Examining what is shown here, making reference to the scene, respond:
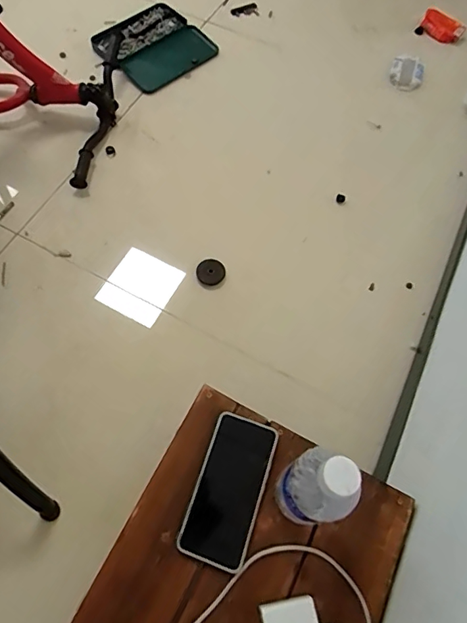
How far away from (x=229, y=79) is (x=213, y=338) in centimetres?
69.9

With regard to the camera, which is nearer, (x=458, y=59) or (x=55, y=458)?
(x=55, y=458)

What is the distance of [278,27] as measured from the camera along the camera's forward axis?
4.125ft

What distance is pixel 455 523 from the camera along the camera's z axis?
1048 millimetres

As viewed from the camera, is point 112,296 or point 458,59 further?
point 458,59

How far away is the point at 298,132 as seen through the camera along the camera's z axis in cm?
107.3

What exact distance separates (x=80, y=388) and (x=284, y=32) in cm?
106.4

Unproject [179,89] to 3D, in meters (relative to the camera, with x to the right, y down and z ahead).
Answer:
(-0.133, -0.550, 1.116)

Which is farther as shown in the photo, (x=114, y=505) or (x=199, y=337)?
(x=199, y=337)

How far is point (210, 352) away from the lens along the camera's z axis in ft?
2.812

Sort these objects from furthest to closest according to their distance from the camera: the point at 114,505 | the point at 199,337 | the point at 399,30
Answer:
1. the point at 399,30
2. the point at 199,337
3. the point at 114,505

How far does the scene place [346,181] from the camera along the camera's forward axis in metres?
1.007

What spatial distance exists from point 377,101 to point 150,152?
56.5 cm

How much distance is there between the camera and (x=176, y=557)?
56.6 cm

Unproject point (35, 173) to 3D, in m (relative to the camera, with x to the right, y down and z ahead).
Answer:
(-0.449, -0.313, 1.022)

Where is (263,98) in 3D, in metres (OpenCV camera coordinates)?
(0.074, -0.527, 1.127)

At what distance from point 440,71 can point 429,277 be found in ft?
2.263

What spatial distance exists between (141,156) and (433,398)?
849 millimetres

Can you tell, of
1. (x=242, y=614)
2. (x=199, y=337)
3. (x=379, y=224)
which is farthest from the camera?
(x=379, y=224)

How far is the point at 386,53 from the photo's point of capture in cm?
122.8

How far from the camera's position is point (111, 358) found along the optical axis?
870mm

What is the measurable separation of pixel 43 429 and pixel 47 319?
200mm

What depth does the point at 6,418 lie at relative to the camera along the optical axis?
0.802 meters
